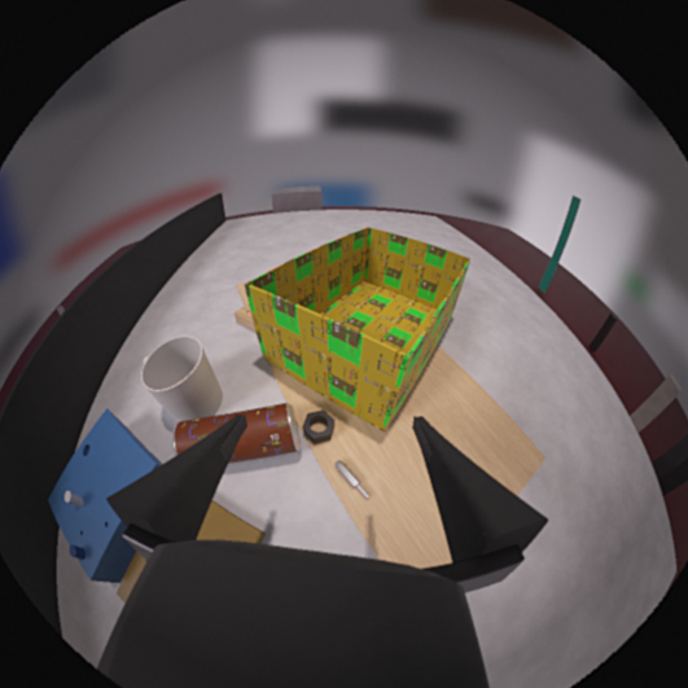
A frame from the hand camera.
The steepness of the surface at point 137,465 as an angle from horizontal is 0 degrees.
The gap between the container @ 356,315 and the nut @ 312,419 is 2.3 cm.
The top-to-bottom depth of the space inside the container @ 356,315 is 12.2 cm.
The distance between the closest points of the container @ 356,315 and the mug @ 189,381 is 7.3 cm.
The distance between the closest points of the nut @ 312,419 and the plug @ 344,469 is 2.7 cm.
